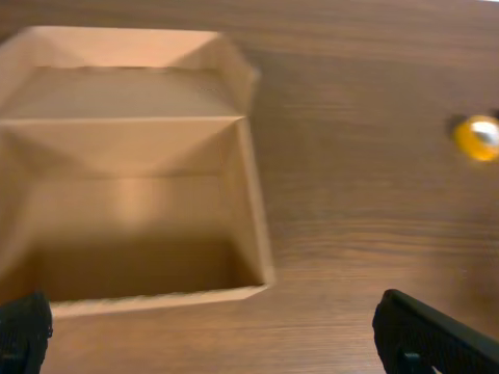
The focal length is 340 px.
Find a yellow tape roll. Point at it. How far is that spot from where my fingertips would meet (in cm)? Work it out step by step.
Where the fingertips would meet: pixel (214, 307), depth ≈ 9.5 cm
Yellow tape roll: pixel (481, 134), depth ≈ 41.6 cm
Ahead = object depth - fingertip depth = 41.6 - 9.5 = 32.1 cm
Right of the fingertips ≈ 33.0 cm
Down from the fingertips ≈ -10.0 cm
Total distance = √(ahead² + right² + down²) = √(32.1² + 33.0² + (-10.0)²) = 47.1 cm
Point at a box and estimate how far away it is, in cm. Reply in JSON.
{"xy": [116, 221], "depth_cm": 32.8}
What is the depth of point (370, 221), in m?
0.366
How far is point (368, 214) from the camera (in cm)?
37.0
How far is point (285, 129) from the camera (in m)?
0.399
